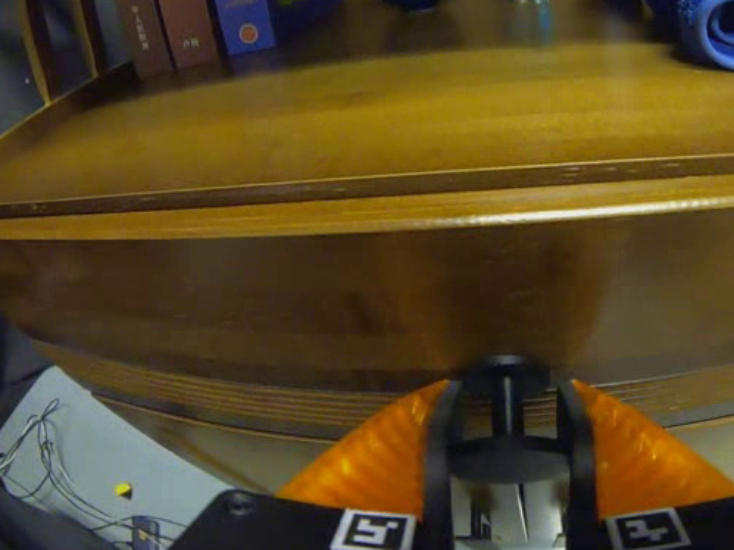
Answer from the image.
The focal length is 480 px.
Input: Quick one: depth of the countertop at (474, 106) (m)?
Output: The depth is 0.136 meters.
Input: Check if the spot at (199, 93) is closer to camera than the small dark knob at (505, 405).
Output: No.
Input: How far away does the spot at (586, 246) sit from the point where this was shot (m)?
Output: The spot at (586, 246) sits about 0.098 meters away.
Input: Work out how far the countertop at (474, 106) is from the spot at (606, 3). (in m)
Output: approx 0.212 meters
Input: In terms of distance to the camera, which is greater: the spot at (409, 377) or the spot at (645, 456)?
Output: The spot at (409, 377) is more distant.
Input: How far is the spot at (606, 3) from where the picture was taken (m)?
Output: Depth: 0.239 meters.
Input: I'd like the distance from the camera to the spot at (720, 268). (in m)
Output: 0.095 meters.
